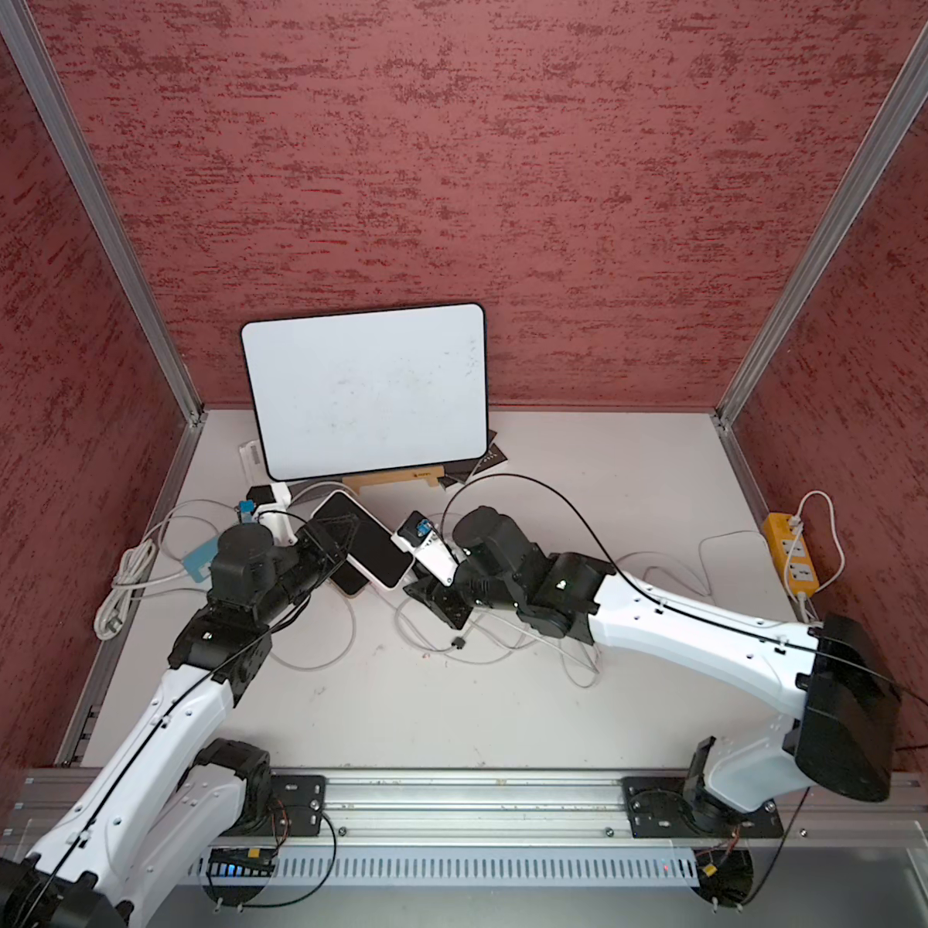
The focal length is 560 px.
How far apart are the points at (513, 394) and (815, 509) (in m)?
0.61
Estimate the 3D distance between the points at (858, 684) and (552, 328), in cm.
78.8
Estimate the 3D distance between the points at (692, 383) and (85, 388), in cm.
116.5
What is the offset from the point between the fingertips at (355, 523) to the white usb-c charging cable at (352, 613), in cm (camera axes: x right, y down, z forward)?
-2.8, 16.8, 15.8
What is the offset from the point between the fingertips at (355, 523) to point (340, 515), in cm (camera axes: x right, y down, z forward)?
-1.8, -1.3, -1.4
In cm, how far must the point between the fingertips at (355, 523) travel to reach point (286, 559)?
12.7
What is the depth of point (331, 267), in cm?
100.0
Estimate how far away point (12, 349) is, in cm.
74.3
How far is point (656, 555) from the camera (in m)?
1.00
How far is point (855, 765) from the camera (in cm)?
42.6
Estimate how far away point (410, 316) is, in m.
0.95
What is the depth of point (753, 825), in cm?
73.7
